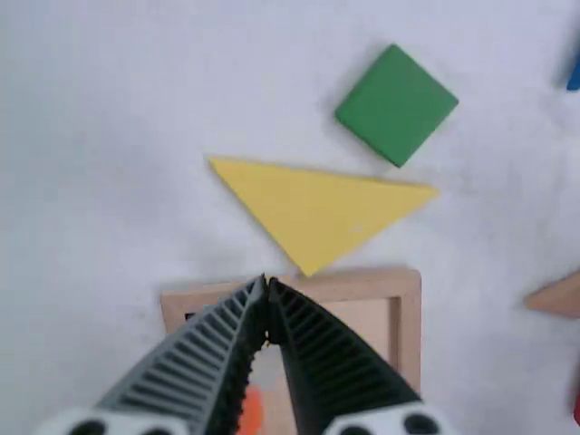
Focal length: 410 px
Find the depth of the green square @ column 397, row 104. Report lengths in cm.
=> I'd say 15.6 centimetres.
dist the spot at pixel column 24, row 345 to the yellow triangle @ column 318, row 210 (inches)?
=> Roughly 6.6 inches.
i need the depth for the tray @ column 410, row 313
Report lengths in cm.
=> Around 18.6 centimetres.
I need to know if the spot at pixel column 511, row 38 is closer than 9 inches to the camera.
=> yes
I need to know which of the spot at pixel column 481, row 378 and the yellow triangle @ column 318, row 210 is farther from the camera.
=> It would be the spot at pixel column 481, row 378.
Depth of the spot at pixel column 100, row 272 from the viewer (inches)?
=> Roughly 7.4 inches.
